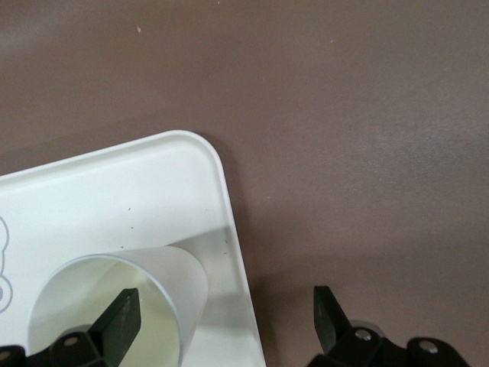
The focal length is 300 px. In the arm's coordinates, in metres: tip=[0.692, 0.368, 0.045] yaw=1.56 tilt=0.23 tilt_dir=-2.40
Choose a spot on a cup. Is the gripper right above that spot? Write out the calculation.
Cup: pixel (169, 277)
Going straight down, the gripper lands at: (239, 274)
Error right in the picture ≈ -0.026 m
Error up in the picture ≈ 0.013 m
Picture right, in the arm's axes = (cos(yaw), sin(yaw)) = (cos(1.56), sin(1.56)) = (0.011, 1.000)
Picture up, in the arm's axes = (-sin(yaw), cos(yaw)) = (-1.000, 0.011)
Move = error right * picture right + error up * picture up = -0.026 * (0.011, 1.000) + 0.013 * (-1.000, 0.011) = (-0.013, -0.026) m
Goal = tip + move = (0.692, 0.368) + (-0.013, -0.026) = (0.679, 0.342) m
Distance to move = sqrt((-0.013)^2 + (-0.026)^2) = 0.029 m
Lined up (within 0.02 m)? 0.029 >= 0.02, so no
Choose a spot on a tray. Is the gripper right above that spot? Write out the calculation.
Tray: pixel (151, 191)
Going straight down, the gripper lands at: (239, 274)
Error right in the picture ≈ -0.066 m
Error up in the picture ≈ 0.058 m
Picture right, in the arm's axes = (cos(yaw), sin(yaw)) = (cos(1.56), sin(1.56)) = (0.011, 1.000)
Picture up, in the arm's axes = (-sin(yaw), cos(yaw)) = (-1.000, 0.011)
Move = error right * picture right + error up * picture up = -0.066 * (0.011, 1.000) + 0.058 * (-1.000, 0.011) = (-0.059, -0.065) m
Goal = tip + move = (0.692, 0.368) + (-0.059, -0.065) = (0.633, 0.303) m
Distance to move = sqrt((-0.059)^2 + (-0.065)^2) = 0.088 m
Lined up (within 0.02 m)? 0.088 >= 0.02, so no
